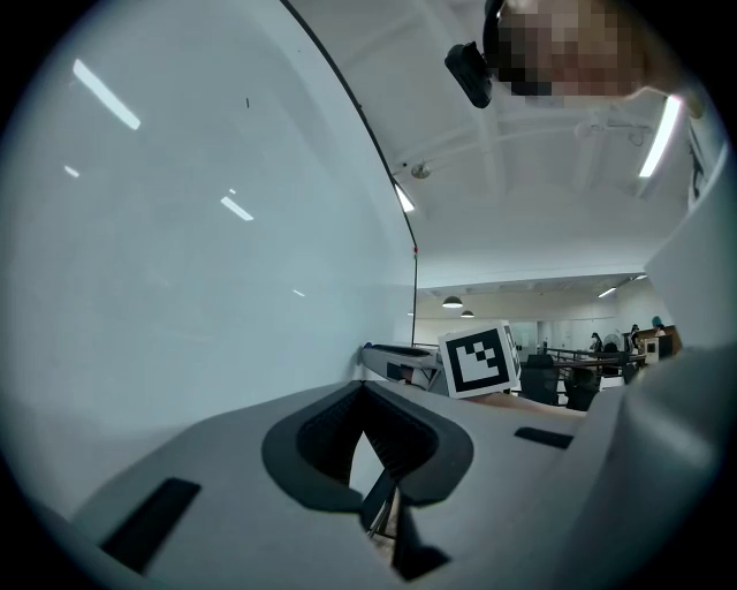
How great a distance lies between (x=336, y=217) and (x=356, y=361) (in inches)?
8.38

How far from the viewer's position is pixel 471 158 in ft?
6.057

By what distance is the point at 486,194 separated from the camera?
2.353 m

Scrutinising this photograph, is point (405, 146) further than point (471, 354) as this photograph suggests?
Yes

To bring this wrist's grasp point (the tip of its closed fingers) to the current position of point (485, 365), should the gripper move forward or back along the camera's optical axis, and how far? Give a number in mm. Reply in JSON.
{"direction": "forward", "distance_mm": 23}

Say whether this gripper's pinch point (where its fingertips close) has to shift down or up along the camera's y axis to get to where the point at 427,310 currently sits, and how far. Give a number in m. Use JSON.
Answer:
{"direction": "down", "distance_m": 0.602}

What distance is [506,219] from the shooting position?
2424mm

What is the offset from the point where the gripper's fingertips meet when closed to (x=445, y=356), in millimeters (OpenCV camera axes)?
(66, 7, 45)

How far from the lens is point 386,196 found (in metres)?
0.395

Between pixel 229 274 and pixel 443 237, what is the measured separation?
342.4cm

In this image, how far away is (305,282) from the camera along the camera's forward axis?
166mm

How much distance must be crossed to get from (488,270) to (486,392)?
301.9cm

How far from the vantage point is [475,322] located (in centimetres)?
603.0

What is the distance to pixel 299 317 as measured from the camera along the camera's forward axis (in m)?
0.159

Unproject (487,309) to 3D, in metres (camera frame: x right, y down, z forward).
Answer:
(4.497, 0.552, 5.795)

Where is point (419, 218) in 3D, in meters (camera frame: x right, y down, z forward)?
(1.000, -1.489, 3.148)

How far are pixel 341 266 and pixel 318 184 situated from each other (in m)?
0.104

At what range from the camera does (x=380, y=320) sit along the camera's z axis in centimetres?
36.0

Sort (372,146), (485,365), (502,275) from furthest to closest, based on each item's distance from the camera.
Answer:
(502,275) > (372,146) > (485,365)

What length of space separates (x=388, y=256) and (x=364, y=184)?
17.5 centimetres

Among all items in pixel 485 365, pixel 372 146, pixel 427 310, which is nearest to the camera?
pixel 485 365

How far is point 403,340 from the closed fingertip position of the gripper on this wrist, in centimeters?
48.7

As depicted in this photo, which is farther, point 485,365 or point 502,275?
point 502,275

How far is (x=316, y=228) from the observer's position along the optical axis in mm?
177

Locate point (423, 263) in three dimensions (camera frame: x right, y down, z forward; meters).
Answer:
(1.029, -0.591, 3.145)

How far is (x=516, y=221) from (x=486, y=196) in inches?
26.80

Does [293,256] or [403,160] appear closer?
[293,256]
